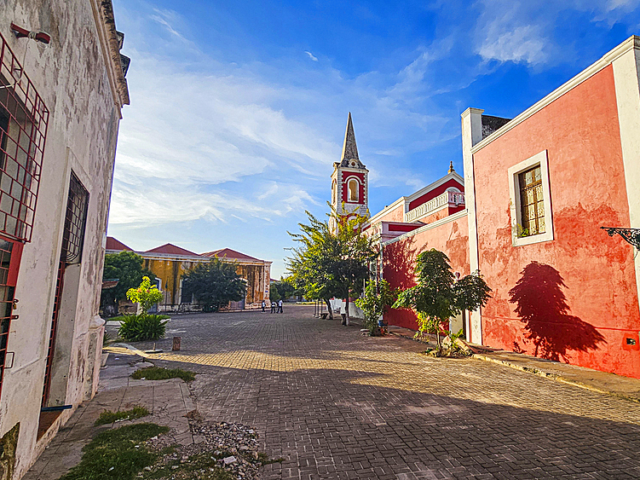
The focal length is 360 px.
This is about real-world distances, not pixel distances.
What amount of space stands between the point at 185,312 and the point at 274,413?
30.3 meters

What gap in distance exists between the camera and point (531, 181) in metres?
8.51

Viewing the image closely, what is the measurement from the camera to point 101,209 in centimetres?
641

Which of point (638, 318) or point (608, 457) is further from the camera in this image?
point (638, 318)

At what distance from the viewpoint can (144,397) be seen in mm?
6008

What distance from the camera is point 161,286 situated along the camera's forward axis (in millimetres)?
34555

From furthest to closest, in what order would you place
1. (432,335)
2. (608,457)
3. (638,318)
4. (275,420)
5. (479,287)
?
(432,335)
(479,287)
(638,318)
(275,420)
(608,457)

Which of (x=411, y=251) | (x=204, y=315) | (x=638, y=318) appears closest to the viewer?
(x=638, y=318)

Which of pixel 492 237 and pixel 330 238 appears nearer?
pixel 492 237

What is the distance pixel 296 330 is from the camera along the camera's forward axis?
54.0 ft

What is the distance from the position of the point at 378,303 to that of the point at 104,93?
34.0 feet

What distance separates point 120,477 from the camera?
3.35m

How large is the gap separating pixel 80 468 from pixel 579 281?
8.31 metres

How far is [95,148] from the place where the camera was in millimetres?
5476

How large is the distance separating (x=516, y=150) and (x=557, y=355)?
5.11 m

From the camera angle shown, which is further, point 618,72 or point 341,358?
point 341,358

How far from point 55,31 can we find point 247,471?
174 inches

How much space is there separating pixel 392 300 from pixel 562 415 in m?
8.48

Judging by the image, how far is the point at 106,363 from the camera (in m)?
9.16

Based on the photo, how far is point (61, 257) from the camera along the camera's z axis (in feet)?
15.4

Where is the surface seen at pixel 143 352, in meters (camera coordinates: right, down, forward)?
(-5.10, 3.32, 11.26)

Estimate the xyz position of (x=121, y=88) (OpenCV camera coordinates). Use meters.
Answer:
(-3.37, -2.62, 6.65)

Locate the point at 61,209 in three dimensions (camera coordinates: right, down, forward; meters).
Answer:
(-2.58, -0.31, 3.97)
